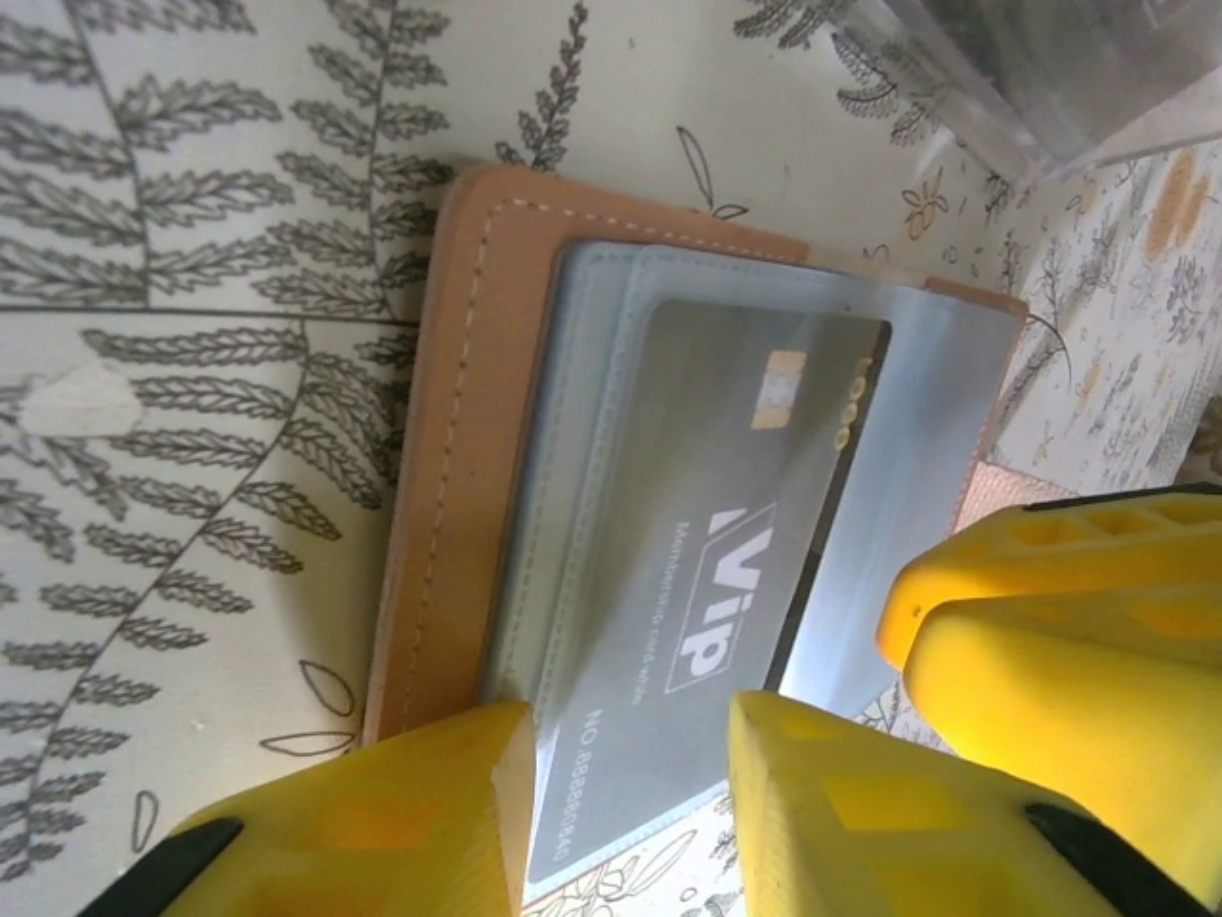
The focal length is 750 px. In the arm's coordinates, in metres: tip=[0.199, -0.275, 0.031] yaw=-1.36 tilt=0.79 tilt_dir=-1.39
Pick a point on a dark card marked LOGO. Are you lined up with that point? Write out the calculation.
Dark card marked LOGO: pixel (728, 572)
Where the gripper would land, going straight down: (586, 698)
Error right in the picture ≈ 0.028 m
Error up in the picture ≈ 0.007 m
Picture right, in the arm's axes = (cos(yaw), sin(yaw)) = (cos(-1.36), sin(-1.36)) = (0.209, -0.978)
Picture up, in the arm's axes = (-sin(yaw), cos(yaw)) = (0.978, 0.209)
Move = error right × picture right + error up × picture up = 0.028 × (0.209, -0.978) + 0.007 × (0.978, 0.209) = (0.013, -0.026) m
New position = tip + move = (0.199, -0.275) + (0.013, -0.026) = (0.212, -0.301) m
Distance to move = √(0.013² + (-0.026)²) = 0.029 m
Lined up (within 0.02 m)? 0.029 ≥ 0.02, so no
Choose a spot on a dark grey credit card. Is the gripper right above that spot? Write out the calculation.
Dark grey credit card: pixel (736, 419)
Where the gripper would land, going straight down: (586, 698)
Error right in the picture ≈ 0.028 m
Error up in the picture ≈ 0.033 m
Picture right, in the arm's axes = (cos(yaw), sin(yaw)) = (cos(-1.36), sin(-1.36)) = (0.209, -0.978)
Picture up, in the arm's axes = (-sin(yaw), cos(yaw)) = (0.978, 0.209)
Move = error right × picture right + error up × picture up = 0.028 × (0.209, -0.978) + 0.033 × (0.978, 0.209) = (0.038, -0.020) m
New position = tip + move = (0.199, -0.275) + (0.038, -0.020) = (0.237, -0.295) m
Distance to move = √(0.038² + (-0.020)²) = 0.043 m
Lined up (within 0.02 m)? 0.043 ≥ 0.02, so no
